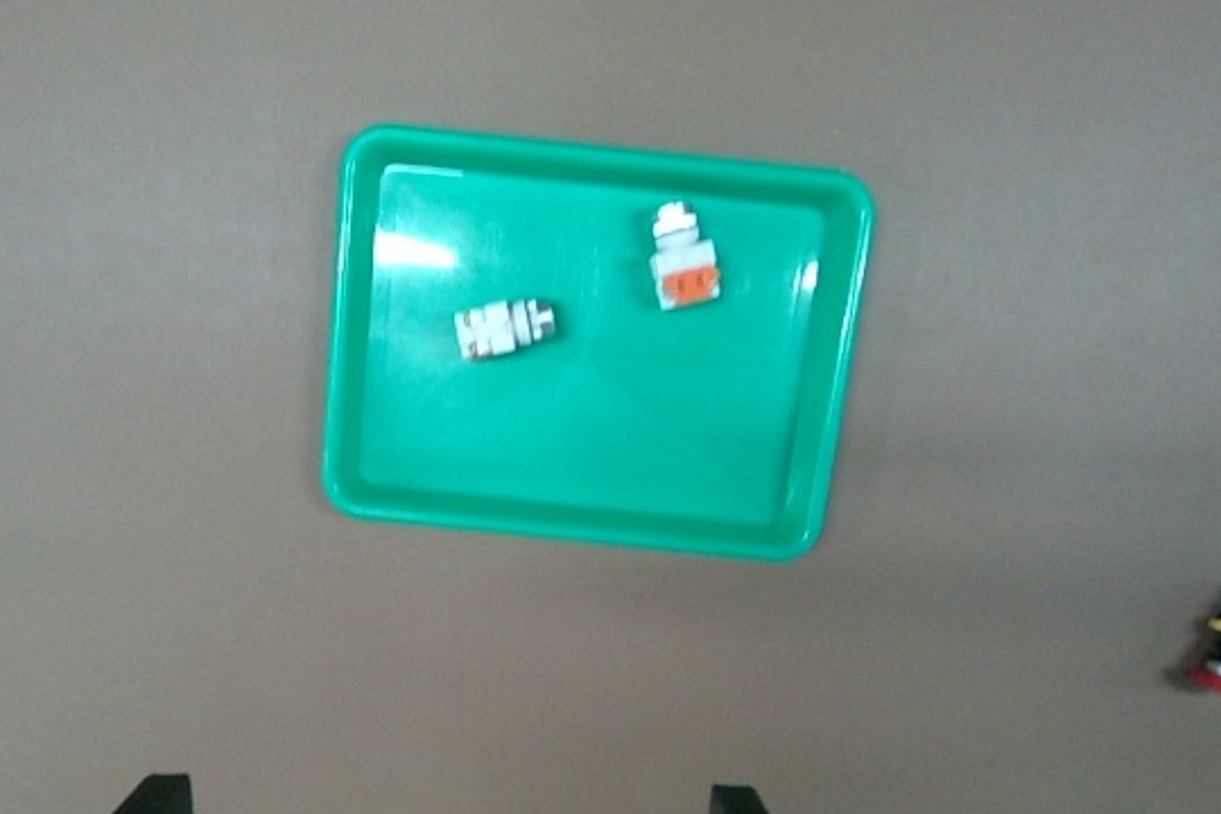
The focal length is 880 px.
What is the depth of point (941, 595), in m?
0.623
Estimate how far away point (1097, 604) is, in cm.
62.3
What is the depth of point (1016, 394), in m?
0.594
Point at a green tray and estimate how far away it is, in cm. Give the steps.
Pixel: (659, 428)
Endpoints: (333, 317), (846, 370)
Span in the image = √((846 − 333)² + (370 − 317)²) = 516 px
Physical span ≈ 33.5 cm
Depth = focal length × physical span / span in the image = 880 × 33.5 / 516 = 57.1 cm
